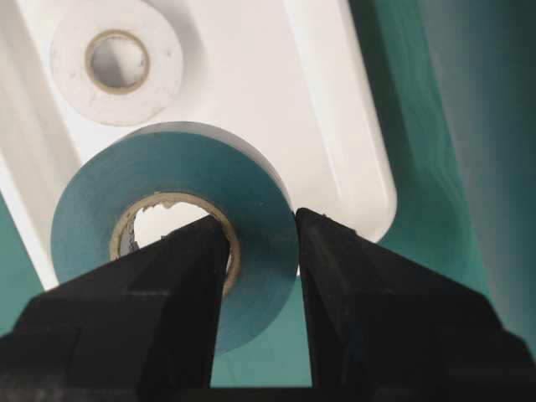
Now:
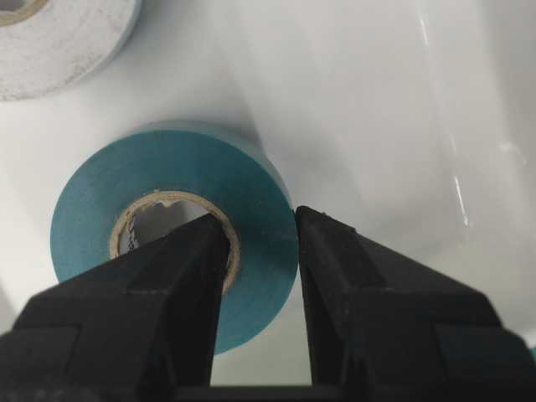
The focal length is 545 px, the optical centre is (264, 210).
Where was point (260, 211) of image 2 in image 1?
moved
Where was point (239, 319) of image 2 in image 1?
moved
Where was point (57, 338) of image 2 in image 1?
on the gripper
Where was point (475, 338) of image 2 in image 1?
on the gripper
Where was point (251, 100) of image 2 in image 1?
[229, 128]
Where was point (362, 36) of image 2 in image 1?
[283, 97]
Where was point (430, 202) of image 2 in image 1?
[321, 180]
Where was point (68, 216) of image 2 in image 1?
moved
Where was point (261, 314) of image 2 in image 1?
moved
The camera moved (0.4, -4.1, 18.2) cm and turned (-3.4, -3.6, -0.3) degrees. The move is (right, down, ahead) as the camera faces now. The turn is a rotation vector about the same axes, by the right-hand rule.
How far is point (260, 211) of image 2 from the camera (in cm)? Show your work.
Same point in image 1: it moved, so can't triangulate
Depth ~ 14.3 cm
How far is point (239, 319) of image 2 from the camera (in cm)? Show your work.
Same point in image 1: it moved, so can't triangulate
Depth ~ 15.4 cm
